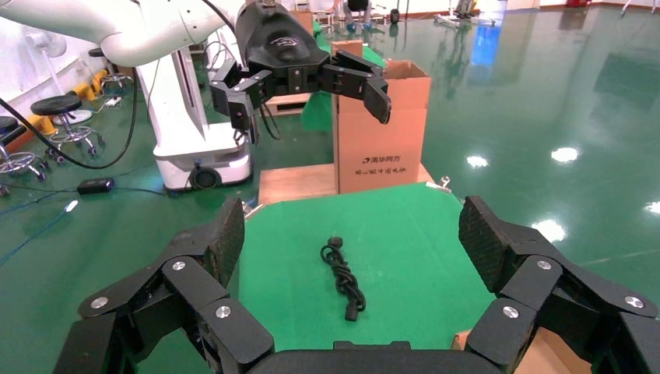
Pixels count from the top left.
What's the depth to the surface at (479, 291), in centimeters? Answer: Somewhere near 65.5 cm.
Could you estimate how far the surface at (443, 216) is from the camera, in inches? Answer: Roughly 33.7 in from the viewpoint.
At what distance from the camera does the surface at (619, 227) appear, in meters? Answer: The surface at (619, 227) sits about 1.541 m away.
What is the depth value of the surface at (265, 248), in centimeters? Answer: Somewhere near 78.6 cm.
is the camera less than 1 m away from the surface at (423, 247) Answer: Yes
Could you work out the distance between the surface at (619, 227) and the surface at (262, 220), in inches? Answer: Around 64.7 in.
